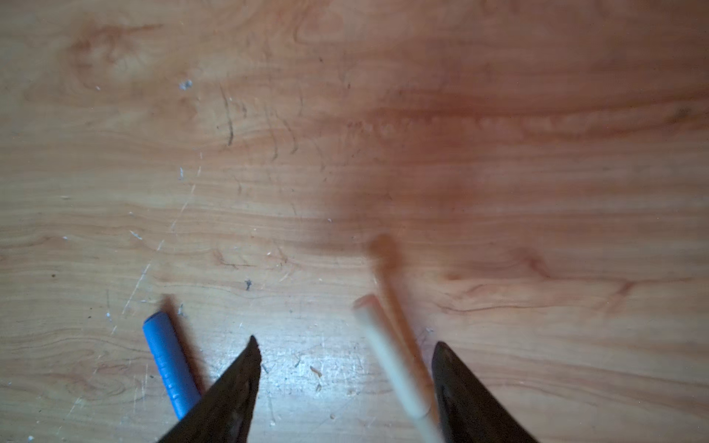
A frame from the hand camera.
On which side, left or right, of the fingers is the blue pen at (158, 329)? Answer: left
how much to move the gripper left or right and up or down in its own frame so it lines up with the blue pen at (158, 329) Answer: 104 mm to the left; 29 mm down
